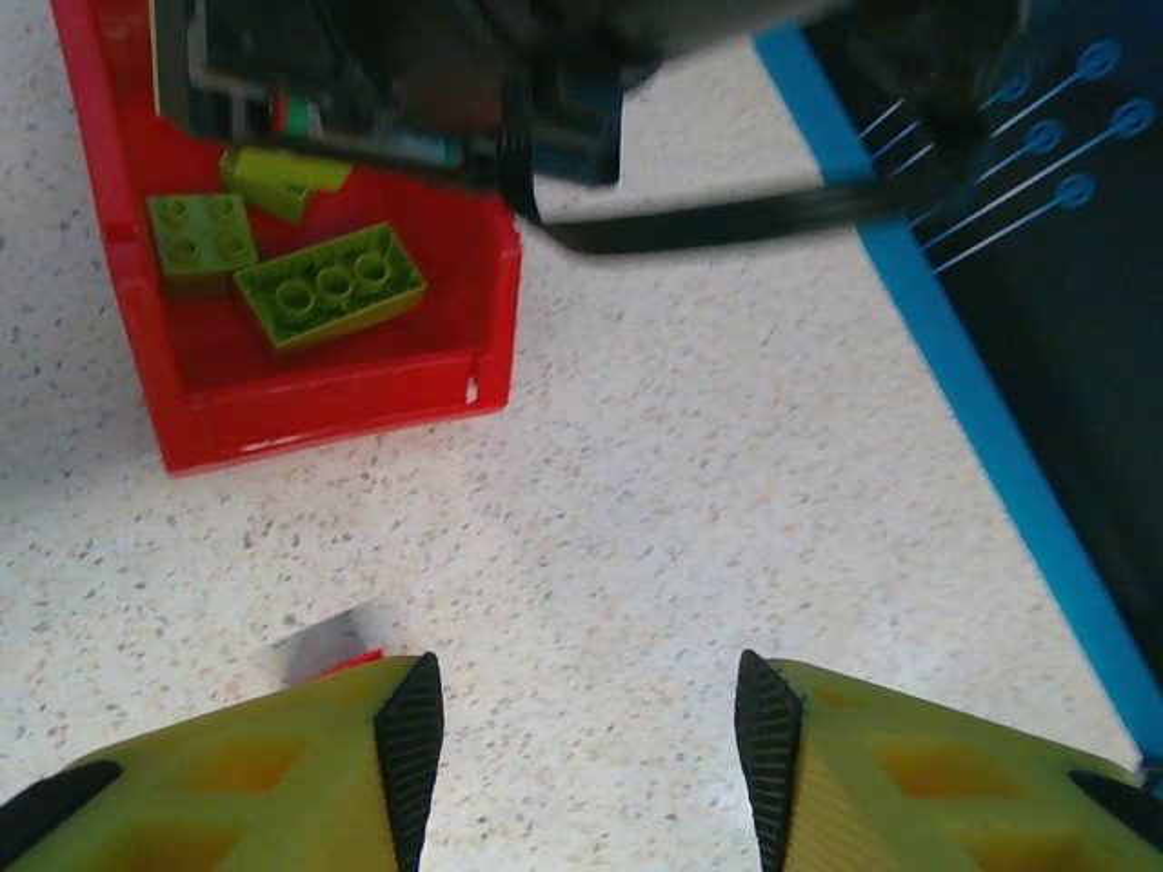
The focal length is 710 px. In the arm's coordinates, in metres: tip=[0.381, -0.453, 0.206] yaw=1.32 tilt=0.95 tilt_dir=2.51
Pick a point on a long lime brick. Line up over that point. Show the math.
Long lime brick: pixel (331, 286)
Going straight down, the gripper lands at: (352, 706)
Gap right in the image ≈ -0.031 m
Gap up in the image ≈ 0.150 m
Image right, in the arm's axes = (cos(yaw), sin(yaw)) = (cos(1.32), sin(1.32)) = (0.248, 0.969)
Image up, in the arm's axes = (-sin(yaw), cos(yaw)) = (-0.969, 0.248)
Move = gap right × image right + gap up × image up = -0.031 × (0.248, 0.969) + 0.150 × (-0.969, 0.248) = (-0.153, 0.007) m
New position = tip + move = (0.381, -0.453) + (-0.153, 0.007) = (0.228, -0.446) m
Length of the move = √((-0.153)² + 0.007²) = 0.153 m
Lined up before the move (within 0.02 m)? 0.153 ≥ 0.02, so no
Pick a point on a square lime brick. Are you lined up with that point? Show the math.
Square lime brick: pixel (200, 233)
Going straight down, the gripper lands at: (352, 706)
Gap right in the image ≈ -0.078 m
Gap up in the image ≈ 0.159 m
Image right, in the arm's axes = (cos(yaw), sin(yaw)) = (cos(1.32), sin(1.32)) = (0.248, 0.969)
Image up, in the arm's axes = (-sin(yaw), cos(yaw)) = (-0.969, 0.248)
Move = gap right × image right + gap up × image up = -0.078 × (0.248, 0.969) + 0.159 × (-0.969, 0.248) = (-0.173, -0.036) m
New position = tip + move = (0.381, -0.453) + (-0.173, -0.036) = (0.208, -0.489) m
Length of the move = √((-0.173)² + (-0.036)²) = 0.177 m
Lined up (within 0.02 m)? 0.177 ≥ 0.02, so no
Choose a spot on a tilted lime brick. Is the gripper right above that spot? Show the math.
Tilted lime brick: pixel (282, 177)
Going straight down, the gripper lands at: (352, 706)
Gap right in the image ≈ -0.055 m
Gap up in the image ≈ 0.187 m
Image right, in the arm's axes = (cos(yaw), sin(yaw)) = (cos(1.32), sin(1.32)) = (0.248, 0.969)
Image up, in the arm's axes = (-sin(yaw), cos(yaw)) = (-0.969, 0.248)
Move = gap right × image right + gap up × image up = -0.055 × (0.248, 0.969) + 0.187 × (-0.969, 0.248) = (-0.195, -0.007) m
New position = tip + move = (0.381, -0.453) + (-0.195, -0.007) = (0.186, -0.460) m
Length of the move = √((-0.195)² + (-0.007)²) = 0.195 m
Lined up (within 0.02 m)? 0.195 ≥ 0.02, so no
